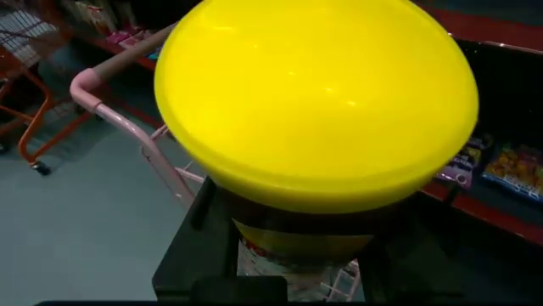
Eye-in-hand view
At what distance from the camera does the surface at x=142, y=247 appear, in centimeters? 132.0 centimeters
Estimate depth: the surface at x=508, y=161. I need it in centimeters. 73.9 centimeters
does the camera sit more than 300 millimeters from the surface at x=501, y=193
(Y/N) Y
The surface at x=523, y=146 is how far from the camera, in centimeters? 77.0 centimeters
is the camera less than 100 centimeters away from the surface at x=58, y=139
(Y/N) N
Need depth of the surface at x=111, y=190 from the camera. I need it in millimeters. 1541 millimeters
